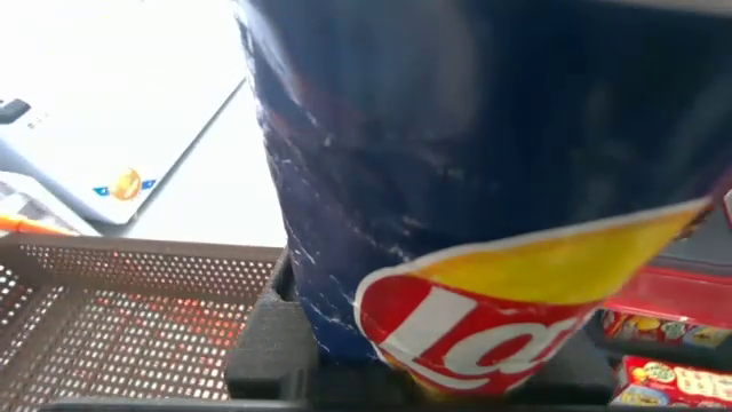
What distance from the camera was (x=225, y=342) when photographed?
1.376ft

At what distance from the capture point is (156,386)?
0.40 meters

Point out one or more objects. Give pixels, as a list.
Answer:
- can (458, 172)
